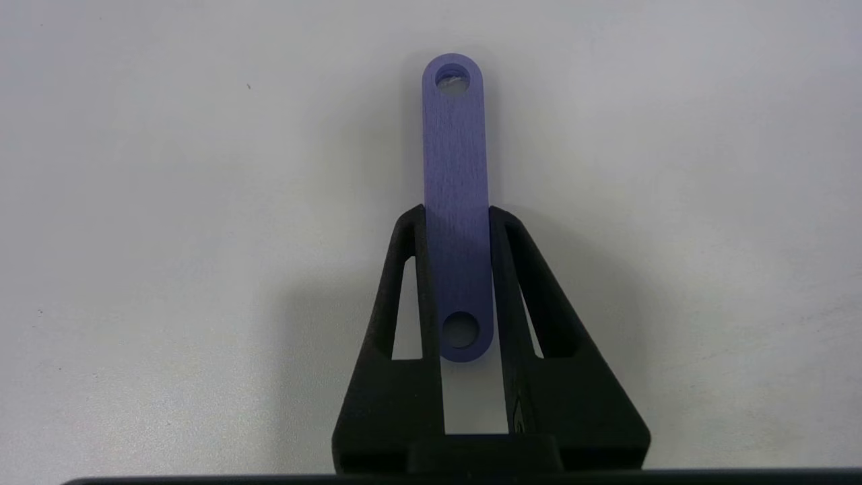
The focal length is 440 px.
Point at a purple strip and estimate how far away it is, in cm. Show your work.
Pixel: (453, 112)
Edge pixels: (449, 54), (463, 361)
Span in pixels = √((463 - 449)² + (361 - 54)²) = 307 px
True span ≈ 8.3 cm
Depth = focal length × true span / span in pixels = 440 × 8.3 / 307 = 11.9 cm
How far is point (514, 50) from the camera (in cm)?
13.6
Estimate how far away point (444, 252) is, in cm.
11.2
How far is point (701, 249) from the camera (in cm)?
12.5
